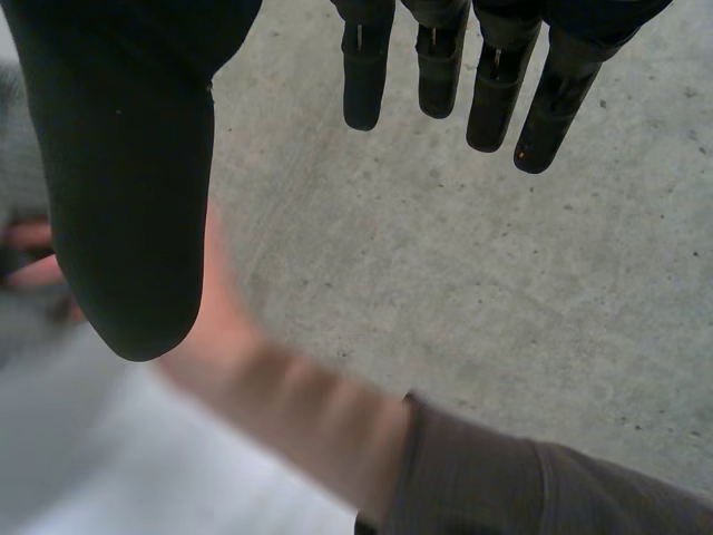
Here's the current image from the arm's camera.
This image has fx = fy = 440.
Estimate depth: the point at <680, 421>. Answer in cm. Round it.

63

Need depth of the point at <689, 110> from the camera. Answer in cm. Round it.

59

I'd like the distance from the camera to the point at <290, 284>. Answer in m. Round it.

0.74

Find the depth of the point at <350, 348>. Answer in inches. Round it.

29

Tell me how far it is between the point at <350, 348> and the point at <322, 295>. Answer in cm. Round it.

10

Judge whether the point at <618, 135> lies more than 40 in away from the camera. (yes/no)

No

